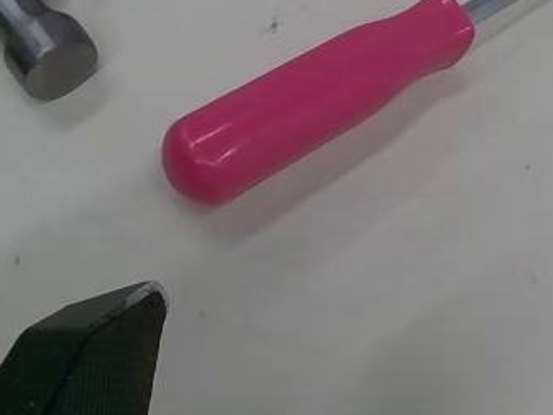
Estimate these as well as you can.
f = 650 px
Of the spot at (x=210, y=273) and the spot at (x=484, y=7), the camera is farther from the spot at (x=484, y=7).
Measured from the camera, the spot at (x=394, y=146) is 16.9 cm away.
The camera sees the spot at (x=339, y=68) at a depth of 15.5 cm.
